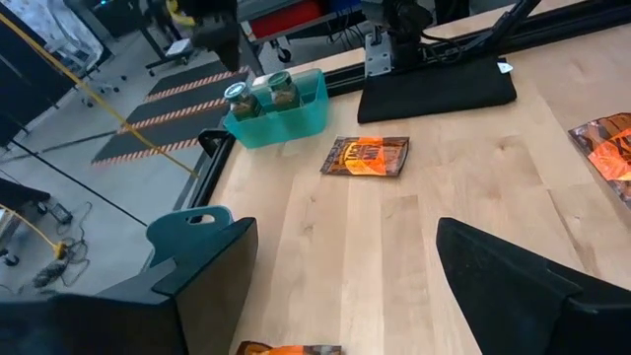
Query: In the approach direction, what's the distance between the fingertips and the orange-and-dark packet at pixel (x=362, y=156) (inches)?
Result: Still 14.5 inches.
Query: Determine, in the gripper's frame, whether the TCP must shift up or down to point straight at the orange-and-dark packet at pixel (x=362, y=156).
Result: Move the gripper down.
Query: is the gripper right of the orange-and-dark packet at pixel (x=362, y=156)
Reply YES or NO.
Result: NO
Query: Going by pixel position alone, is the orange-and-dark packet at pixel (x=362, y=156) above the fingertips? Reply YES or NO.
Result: YES.
